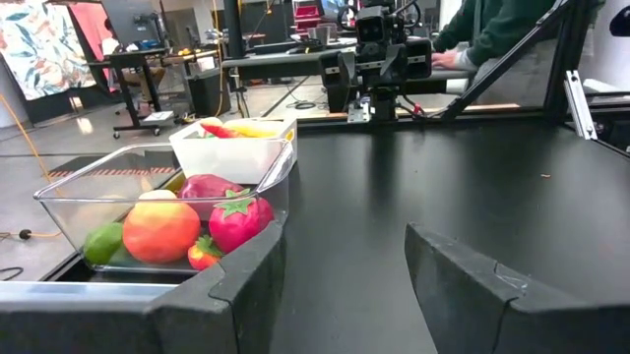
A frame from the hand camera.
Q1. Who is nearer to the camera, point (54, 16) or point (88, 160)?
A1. point (88, 160)

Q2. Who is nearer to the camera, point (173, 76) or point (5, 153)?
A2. point (5, 153)

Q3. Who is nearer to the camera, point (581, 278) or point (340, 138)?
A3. point (581, 278)

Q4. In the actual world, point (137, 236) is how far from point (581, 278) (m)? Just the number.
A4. 0.43

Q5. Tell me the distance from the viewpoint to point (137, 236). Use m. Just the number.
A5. 0.32

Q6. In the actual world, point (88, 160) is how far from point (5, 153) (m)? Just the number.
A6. 1.37

